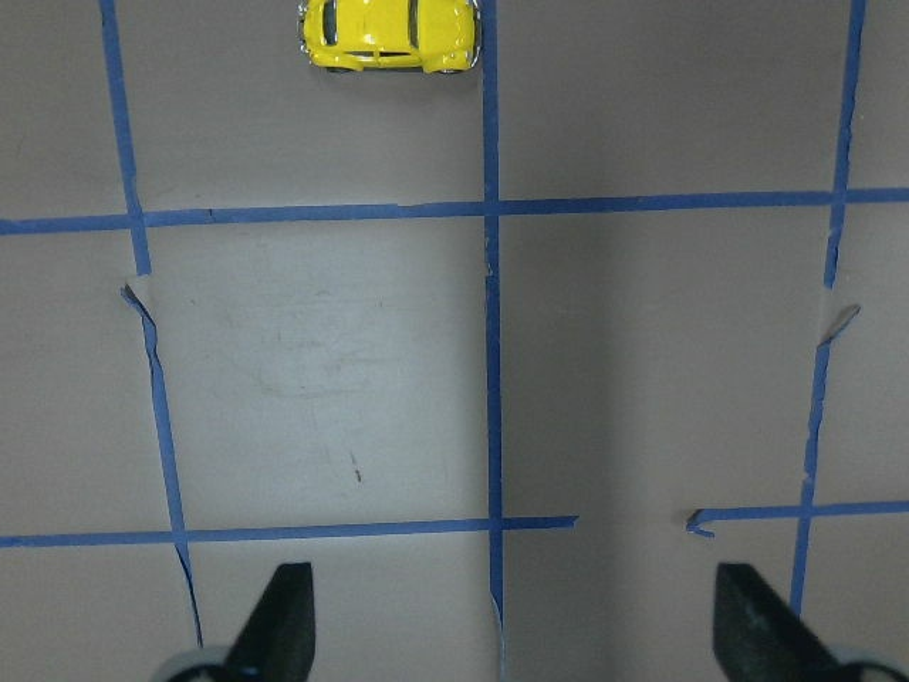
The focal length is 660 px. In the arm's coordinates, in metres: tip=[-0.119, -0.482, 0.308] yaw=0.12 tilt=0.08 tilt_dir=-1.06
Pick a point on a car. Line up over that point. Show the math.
Car: at (431, 36)
Where the gripper would land: (464, 339)
Gap right in the image ≈ -0.018 m
Gap up in the image ≈ 0.195 m
Image right, in the arm's axes = (cos(yaw), sin(yaw)) = (cos(0.12), sin(0.12)) = (0.993, 0.120)
Image up, in the arm's axes = (-sin(yaw), cos(yaw)) = (-0.120, 0.993)
Move = gap right × image right + gap up × image up = -0.018 × (0.993, 0.120) + 0.195 × (-0.120, 0.993) = (-0.041, 0.191) m
Goal = tip + move = (-0.119, -0.482) + (-0.041, 0.191) = (-0.160, -0.291) m
Distance to move = √((-0.041)² + 0.191²) = 0.195 m
Lined up before moving (within 0.02 m)? 0.195 ≥ 0.02, so no
